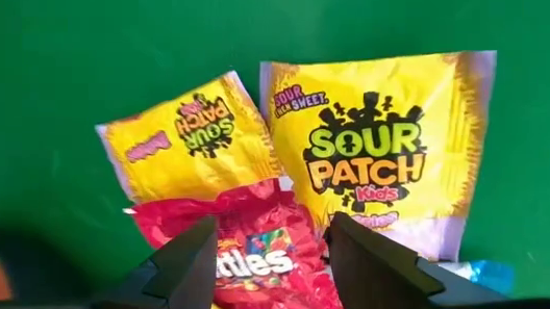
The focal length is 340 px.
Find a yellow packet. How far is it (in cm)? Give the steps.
Location: (378, 120)
Endpoints: (278, 155), (480, 155)
Size in pixels = 480 − 278 = 202 px
Physical size ≈ 6.7 cm
Distance from the camera = focal length × physical size / size in pixels = 340 × 6.7 / 202 = 11.3 cm
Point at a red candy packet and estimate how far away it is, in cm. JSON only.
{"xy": [274, 283], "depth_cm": 14.0}
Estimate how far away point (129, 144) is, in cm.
14.5
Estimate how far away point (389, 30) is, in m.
0.11
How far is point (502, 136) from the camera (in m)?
0.11
